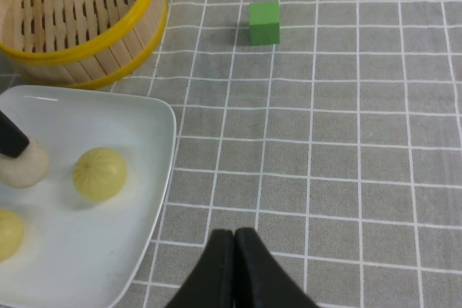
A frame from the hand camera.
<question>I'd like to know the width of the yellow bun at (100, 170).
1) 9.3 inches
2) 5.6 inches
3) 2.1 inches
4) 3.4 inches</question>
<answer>3)</answer>
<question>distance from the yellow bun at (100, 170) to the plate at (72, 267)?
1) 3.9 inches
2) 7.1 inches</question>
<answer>1)</answer>
